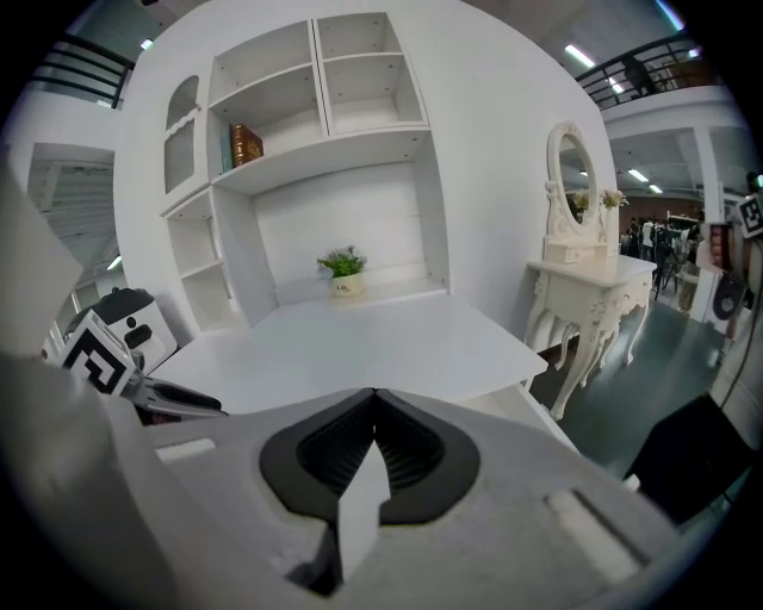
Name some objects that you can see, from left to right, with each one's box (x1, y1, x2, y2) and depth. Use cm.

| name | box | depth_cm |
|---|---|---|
| white vanity table | [151, 294, 573, 448] | 31.9 |
| potted green plant | [317, 245, 366, 298] | 61.8 |

